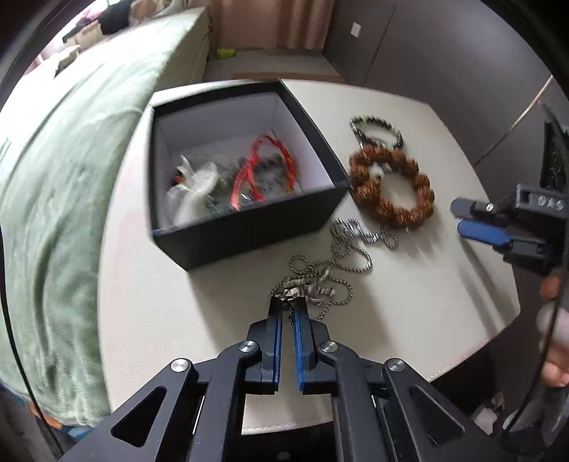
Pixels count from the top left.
> Please tell me the depth of point [126, 358] as seen from the camera.
A) 2.5 inches
B) 4.1 inches
B
> What's the depth to point [353, 325]?
A) 5.2 inches
B) 2.8 inches
A
> What depth would a depth sensor at the camera report for point [187, 339]?
A) 2.8 inches
B) 4.6 inches
C) 1.7 inches
B
> What's the distance from my viewpoint to point [147, 333]?
A) 2.2 inches
B) 6.3 inches
C) 3.1 inches
D) 4.5 inches
D
> Find the distance between point [283, 288] and the camera.
A) 7.7 inches
B) 5.4 inches
C) 15.6 inches
D) 10.9 inches
B
> Compute the depth of point [193, 312] in camera coordinates.
A) 8.4 inches
B) 25.4 inches
C) 4.9 inches
D) 14.6 inches
C
> From this vantage point, how far off is point [182, 121]?
A) 3.3 inches
B) 5.3 inches
B
